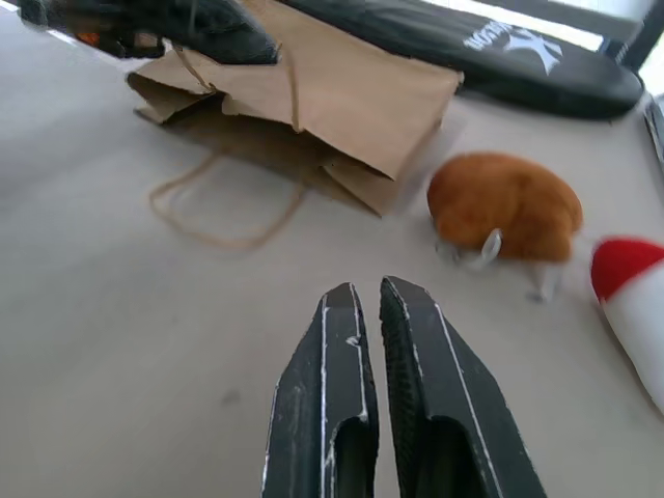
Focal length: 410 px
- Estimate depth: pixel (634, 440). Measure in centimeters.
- About 19.1 cm
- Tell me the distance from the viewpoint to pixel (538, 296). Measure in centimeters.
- About 25.0 cm
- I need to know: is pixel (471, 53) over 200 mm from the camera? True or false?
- True
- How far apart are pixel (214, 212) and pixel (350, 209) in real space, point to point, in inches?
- About 3.6 in
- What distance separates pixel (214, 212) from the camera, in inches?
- About 10.4 in
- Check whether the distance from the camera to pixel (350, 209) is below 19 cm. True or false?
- False
